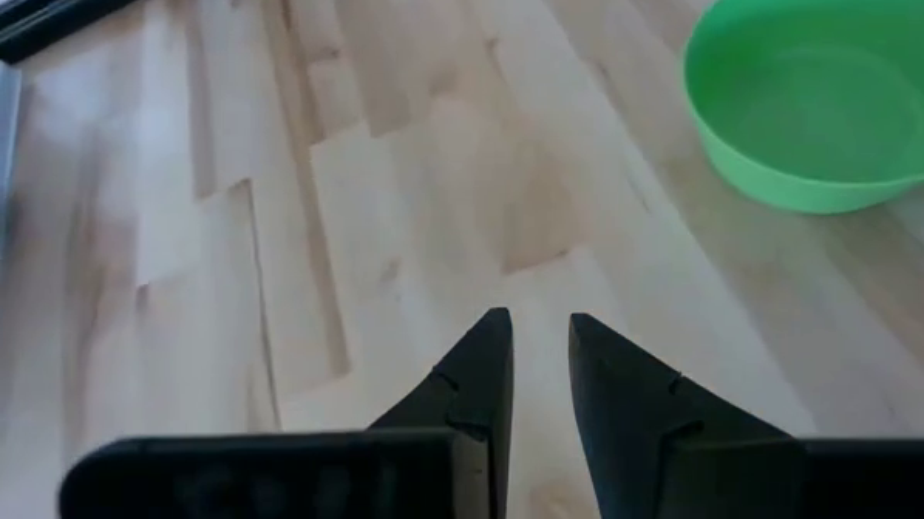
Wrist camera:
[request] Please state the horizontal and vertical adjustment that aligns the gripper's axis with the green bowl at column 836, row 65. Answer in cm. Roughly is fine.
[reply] 15 cm right, 6 cm up.
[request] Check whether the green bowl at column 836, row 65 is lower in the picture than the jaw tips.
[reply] No.
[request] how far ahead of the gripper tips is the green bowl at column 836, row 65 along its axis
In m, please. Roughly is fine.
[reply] ~0.16 m.
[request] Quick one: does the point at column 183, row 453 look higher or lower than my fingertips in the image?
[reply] Lower.
